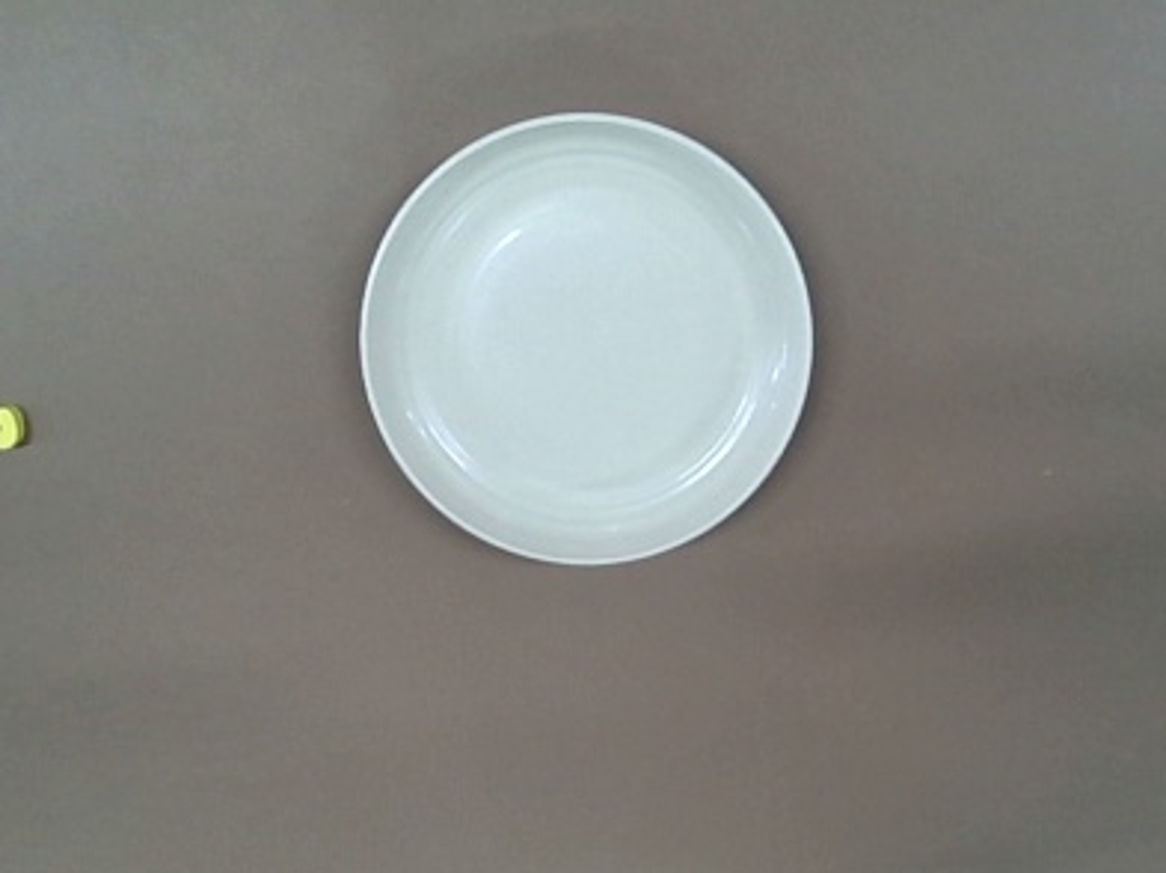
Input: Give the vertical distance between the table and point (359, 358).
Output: 0.019 metres
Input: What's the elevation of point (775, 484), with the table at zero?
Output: 0.000 metres
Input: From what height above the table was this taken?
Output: 0.530 metres
